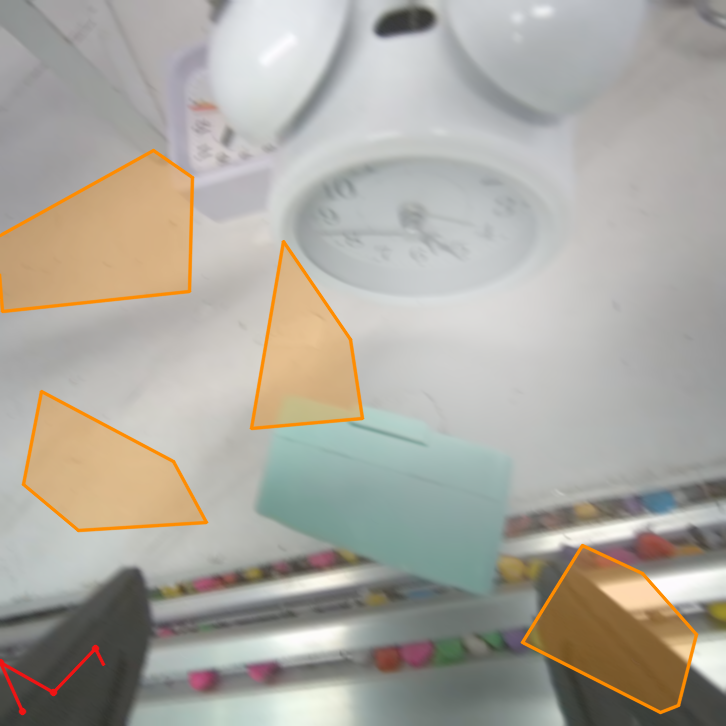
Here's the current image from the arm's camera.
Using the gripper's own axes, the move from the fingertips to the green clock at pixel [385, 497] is 1 centimetre to the right, 1 centimetre up and 2 centimetres forward.
